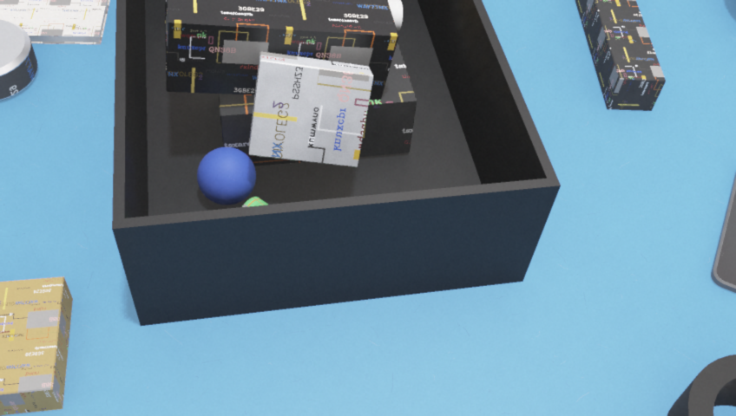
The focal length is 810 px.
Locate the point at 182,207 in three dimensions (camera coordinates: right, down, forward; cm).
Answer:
(-15.4, 0.0, 67.1)

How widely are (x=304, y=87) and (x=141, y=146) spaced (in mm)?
156

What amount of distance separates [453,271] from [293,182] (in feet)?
0.544

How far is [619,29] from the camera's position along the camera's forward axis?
0.800 meters

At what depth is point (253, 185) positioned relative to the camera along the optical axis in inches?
26.01

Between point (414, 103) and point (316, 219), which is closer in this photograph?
point (316, 219)

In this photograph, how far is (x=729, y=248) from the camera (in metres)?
0.678

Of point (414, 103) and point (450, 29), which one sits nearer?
point (414, 103)

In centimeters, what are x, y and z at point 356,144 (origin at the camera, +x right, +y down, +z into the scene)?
(-0.9, -5.0, 62.9)

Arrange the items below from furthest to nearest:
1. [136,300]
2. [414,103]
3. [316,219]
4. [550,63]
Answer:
[550,63] > [414,103] > [136,300] > [316,219]

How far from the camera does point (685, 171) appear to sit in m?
0.742

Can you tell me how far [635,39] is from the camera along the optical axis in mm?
793

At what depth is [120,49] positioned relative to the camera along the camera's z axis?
0.614m

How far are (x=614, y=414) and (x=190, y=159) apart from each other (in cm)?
40.3

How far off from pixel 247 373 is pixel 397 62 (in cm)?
29.9

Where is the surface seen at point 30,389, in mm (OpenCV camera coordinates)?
(-222, 120, 532)

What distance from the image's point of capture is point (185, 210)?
0.670 m

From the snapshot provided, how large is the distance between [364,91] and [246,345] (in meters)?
0.210

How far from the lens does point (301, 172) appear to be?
2.310 feet

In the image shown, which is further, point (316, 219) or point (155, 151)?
point (155, 151)

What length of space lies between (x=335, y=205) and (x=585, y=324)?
233mm

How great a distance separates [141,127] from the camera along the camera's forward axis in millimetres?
679

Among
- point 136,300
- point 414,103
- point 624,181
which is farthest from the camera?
point 624,181
